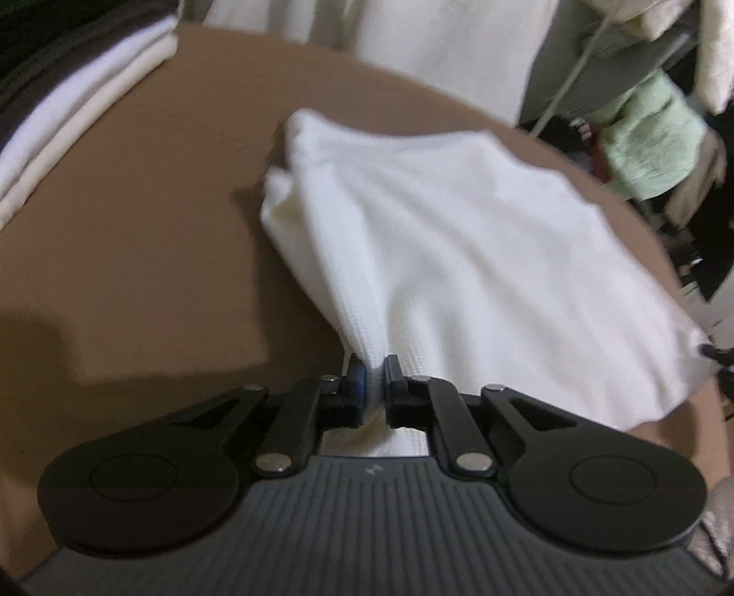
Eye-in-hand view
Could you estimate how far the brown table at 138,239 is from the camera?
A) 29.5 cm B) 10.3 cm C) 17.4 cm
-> C)
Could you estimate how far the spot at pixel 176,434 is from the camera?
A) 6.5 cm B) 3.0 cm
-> A)
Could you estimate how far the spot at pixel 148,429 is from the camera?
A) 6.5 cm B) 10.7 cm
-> A)
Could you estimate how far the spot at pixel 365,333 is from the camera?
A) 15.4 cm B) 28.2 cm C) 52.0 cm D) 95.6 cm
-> A)
